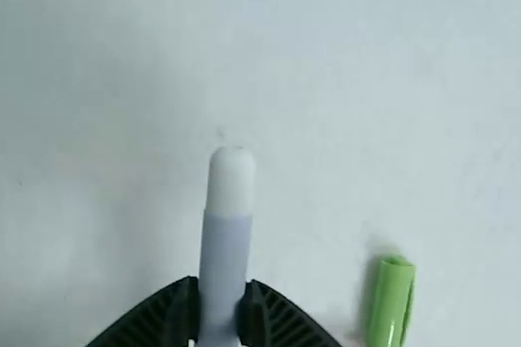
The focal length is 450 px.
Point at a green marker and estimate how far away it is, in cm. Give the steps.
Location: (392, 303)
Endpoints: (370, 321), (406, 328)
Apparent size = sqrt((406 - 370)^2 + (328 - 321)^2) = 37 px
Real size: about 1.5 cm
Distance = focal length * real size / apparent size = 450 * 1.5 / 37 = 18.2 cm
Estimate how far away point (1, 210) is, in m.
0.181
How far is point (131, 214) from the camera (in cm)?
18.3
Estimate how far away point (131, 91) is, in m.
0.174
